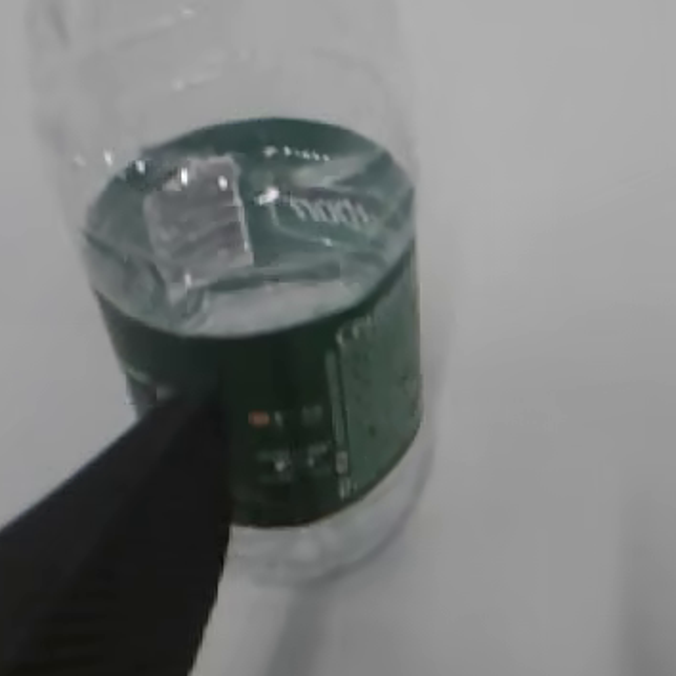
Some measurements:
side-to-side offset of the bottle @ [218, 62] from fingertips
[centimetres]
Left by 8.2 cm
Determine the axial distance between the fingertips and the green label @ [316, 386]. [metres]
0.019 m
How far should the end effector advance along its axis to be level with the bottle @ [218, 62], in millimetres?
236 mm
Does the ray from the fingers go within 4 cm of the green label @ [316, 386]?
Yes
